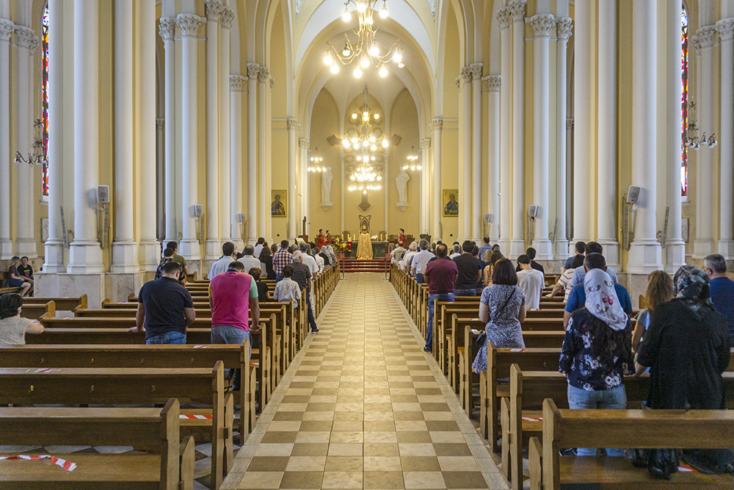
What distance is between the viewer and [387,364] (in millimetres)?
8820

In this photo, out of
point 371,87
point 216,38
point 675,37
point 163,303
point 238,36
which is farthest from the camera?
point 371,87

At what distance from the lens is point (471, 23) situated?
20.3 meters

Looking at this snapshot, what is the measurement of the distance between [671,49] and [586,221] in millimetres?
3251

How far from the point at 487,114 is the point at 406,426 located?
52.7 ft

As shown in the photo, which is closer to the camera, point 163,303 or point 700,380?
point 700,380

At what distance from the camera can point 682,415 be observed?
3.11 meters

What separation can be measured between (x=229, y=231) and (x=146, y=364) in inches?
466

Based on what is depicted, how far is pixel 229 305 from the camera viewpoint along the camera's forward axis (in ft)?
20.3

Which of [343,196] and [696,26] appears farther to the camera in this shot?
[343,196]

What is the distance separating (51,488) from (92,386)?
4.65ft

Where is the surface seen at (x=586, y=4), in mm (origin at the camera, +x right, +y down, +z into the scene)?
(4105, -4482, 10680)

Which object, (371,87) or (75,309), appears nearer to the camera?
(75,309)

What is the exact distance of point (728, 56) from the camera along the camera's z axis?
15.9m

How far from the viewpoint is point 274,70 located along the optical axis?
94.7 feet

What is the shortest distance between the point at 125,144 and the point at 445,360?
6743mm

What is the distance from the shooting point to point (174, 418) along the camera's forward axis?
3225mm

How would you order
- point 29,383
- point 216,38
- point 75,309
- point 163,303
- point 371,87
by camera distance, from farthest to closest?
point 371,87, point 216,38, point 75,309, point 163,303, point 29,383

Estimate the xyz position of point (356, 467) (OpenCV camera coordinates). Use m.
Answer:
(-0.09, 1.85, 4.77)

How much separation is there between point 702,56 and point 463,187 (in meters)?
8.28

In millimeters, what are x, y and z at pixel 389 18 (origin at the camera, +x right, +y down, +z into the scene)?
(1200, -12118, 30656)

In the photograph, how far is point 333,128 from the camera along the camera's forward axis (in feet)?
138

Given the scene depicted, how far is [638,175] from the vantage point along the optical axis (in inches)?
366
